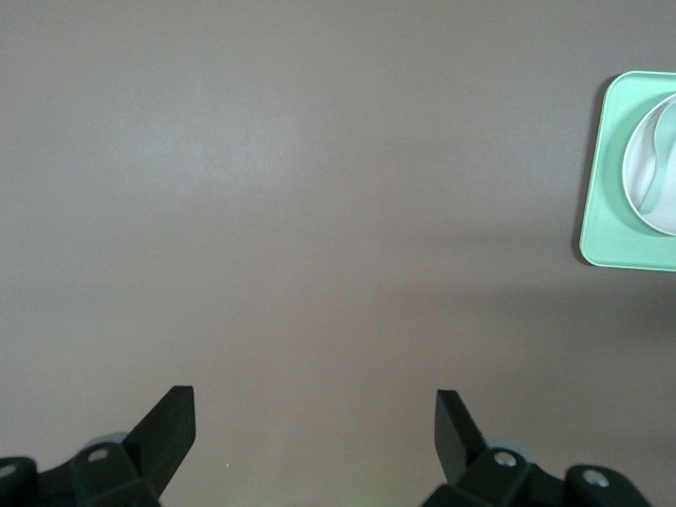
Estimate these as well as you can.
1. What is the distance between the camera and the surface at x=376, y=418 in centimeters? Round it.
roughly 64 cm
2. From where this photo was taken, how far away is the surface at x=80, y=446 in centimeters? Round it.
roughly 67 cm
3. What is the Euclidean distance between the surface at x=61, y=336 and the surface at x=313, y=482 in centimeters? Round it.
roughly 46 cm
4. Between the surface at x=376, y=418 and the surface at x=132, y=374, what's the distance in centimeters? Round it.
roughly 39 cm
